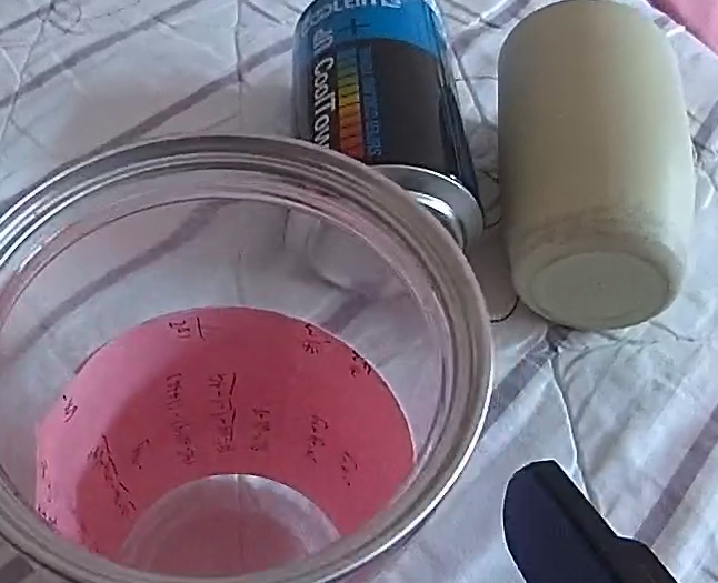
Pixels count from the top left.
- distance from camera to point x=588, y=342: 9.3 inches.
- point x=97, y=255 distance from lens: 9.4 inches.
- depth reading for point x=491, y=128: 11.6 inches.
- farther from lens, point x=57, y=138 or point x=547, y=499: Point x=57, y=138.
